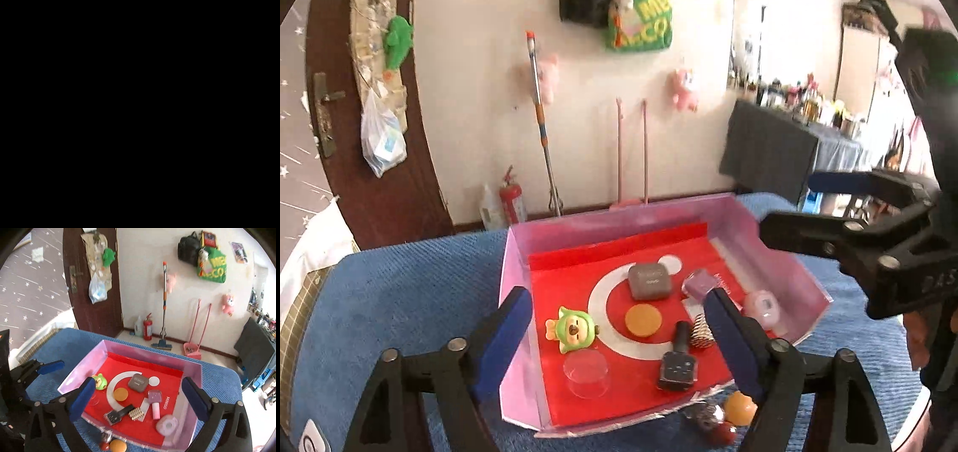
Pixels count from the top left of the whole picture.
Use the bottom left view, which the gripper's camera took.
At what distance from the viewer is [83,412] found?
0.207m

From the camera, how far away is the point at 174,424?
0.575 feet

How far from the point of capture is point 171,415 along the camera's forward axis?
7.69 inches

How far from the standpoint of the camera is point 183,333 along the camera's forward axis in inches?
52.71

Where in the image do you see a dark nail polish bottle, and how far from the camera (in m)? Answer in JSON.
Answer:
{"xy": [119, 415], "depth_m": 0.203}

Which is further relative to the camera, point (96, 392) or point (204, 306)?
point (204, 306)

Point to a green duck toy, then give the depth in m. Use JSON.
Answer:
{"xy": [100, 381], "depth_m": 0.258}

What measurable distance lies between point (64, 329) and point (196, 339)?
58.41 inches

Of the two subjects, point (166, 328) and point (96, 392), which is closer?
point (96, 392)

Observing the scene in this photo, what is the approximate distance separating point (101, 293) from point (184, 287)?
0.881 m

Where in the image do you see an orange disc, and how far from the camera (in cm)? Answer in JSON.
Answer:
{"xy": [120, 394], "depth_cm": 24.8}

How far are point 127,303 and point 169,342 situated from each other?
82.5 centimetres

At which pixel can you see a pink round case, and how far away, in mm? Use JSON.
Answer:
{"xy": [167, 427], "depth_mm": 173}

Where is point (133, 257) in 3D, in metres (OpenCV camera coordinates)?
(-0.058, -1.081, 0.917)

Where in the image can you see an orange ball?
[118, 445]

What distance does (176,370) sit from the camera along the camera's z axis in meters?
0.278

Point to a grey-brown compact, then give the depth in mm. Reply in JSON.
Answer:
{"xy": [138, 382], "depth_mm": 271}

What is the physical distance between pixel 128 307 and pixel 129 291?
0.812ft

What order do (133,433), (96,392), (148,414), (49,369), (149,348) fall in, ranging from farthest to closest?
(149,348)
(96,392)
(148,414)
(133,433)
(49,369)

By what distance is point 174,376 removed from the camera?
0.946 feet

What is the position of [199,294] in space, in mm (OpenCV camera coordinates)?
(680, -587, 930)

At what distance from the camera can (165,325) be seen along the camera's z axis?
4.564 feet

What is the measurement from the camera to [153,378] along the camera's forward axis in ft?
0.966
